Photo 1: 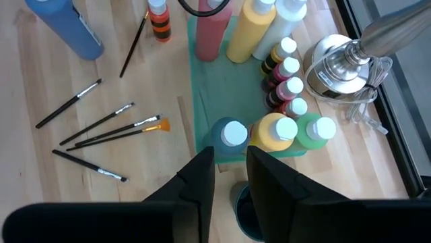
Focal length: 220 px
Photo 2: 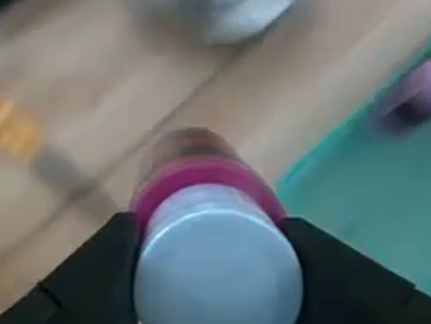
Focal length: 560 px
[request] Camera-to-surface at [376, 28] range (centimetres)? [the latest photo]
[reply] Around 44.8 centimeters.
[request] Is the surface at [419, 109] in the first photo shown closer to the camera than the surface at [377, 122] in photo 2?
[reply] No.
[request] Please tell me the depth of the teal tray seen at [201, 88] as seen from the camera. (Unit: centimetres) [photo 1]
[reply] Around 42.2 centimeters.
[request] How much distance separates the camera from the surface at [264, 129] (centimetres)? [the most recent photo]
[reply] Around 40.3 centimeters.
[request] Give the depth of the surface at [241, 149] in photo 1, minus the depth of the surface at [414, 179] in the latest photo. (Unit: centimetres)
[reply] -16.3 centimeters.
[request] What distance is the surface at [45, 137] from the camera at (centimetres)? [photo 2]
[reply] Around 36.5 centimeters.
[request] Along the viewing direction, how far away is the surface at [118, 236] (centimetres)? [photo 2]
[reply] Around 9.5 centimeters.
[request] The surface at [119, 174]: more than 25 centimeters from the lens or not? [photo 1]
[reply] Yes.
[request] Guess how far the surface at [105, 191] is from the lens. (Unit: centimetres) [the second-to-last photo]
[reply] Around 36.6 centimeters.
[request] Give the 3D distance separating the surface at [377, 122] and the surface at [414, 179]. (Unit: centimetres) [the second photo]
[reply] Around 4.8 centimeters.
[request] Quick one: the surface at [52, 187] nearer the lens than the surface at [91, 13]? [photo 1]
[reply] Yes.
